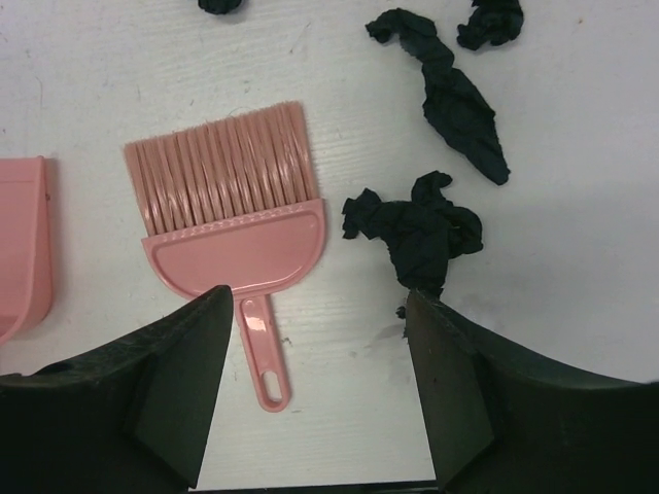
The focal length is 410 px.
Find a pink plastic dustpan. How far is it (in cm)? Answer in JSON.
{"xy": [26, 278], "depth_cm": 28.0}
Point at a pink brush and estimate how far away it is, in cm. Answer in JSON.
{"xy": [232, 208], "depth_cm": 25.9}
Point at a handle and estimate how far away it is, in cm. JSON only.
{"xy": [259, 334], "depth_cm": 26.9}
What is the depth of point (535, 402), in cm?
6.0
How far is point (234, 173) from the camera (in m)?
0.255
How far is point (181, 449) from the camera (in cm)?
9.8
